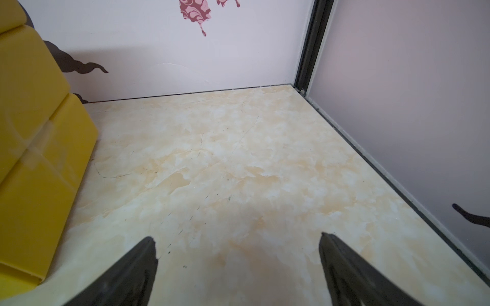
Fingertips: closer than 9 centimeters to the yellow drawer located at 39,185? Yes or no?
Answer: no
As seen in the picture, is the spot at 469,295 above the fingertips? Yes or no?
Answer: no
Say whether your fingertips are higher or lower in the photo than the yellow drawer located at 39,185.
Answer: lower
